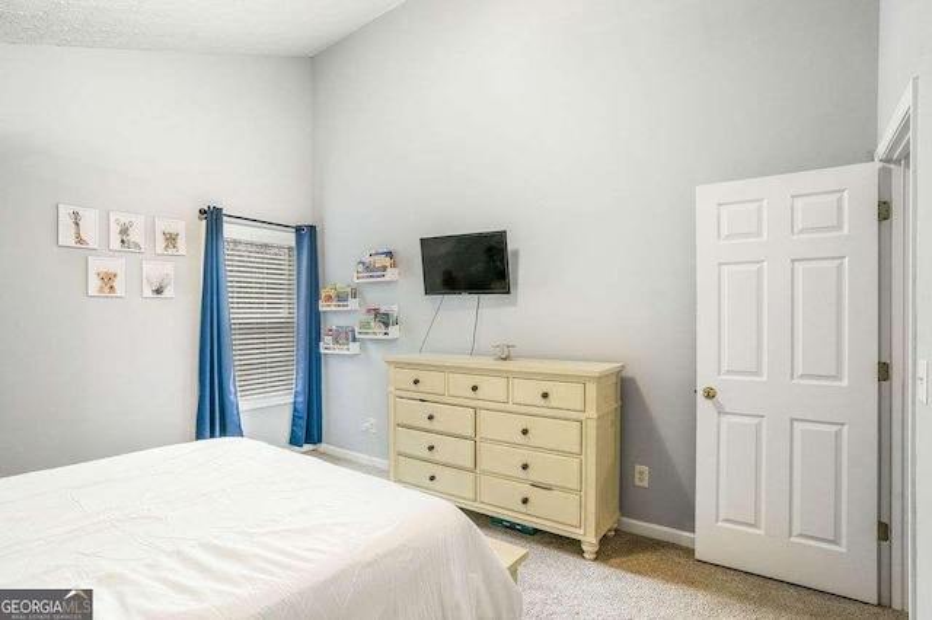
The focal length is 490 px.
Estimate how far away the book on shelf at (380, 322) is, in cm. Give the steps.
Endpoints: (358, 322), (398, 322)
Physical size: about 33.9 cm
Size in pixels = 398 - 358 = 40 px
Depth = focal length * physical size / size in pixels = 490 * 33.9 / 40 = 415.3 cm
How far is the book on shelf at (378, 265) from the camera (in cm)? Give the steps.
Endpoints: (356, 264), (395, 264)
Physical size: about 32.6 cm
Size in pixels = 395 - 356 = 39 px
Depth = focal length * physical size / size in pixels = 490 * 32.6 / 39 = 409.6 cm
